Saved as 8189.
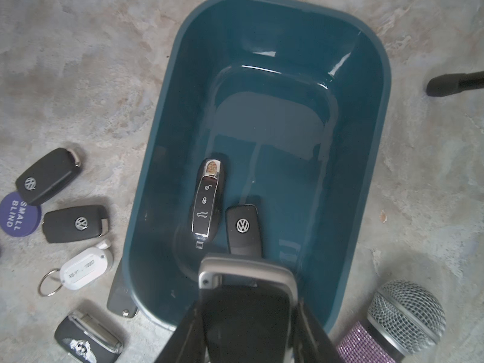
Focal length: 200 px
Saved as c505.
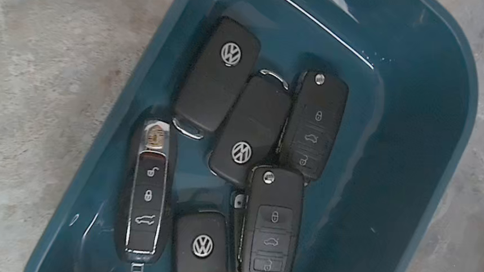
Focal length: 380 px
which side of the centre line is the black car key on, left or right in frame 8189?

Left.

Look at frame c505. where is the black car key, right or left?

Right.

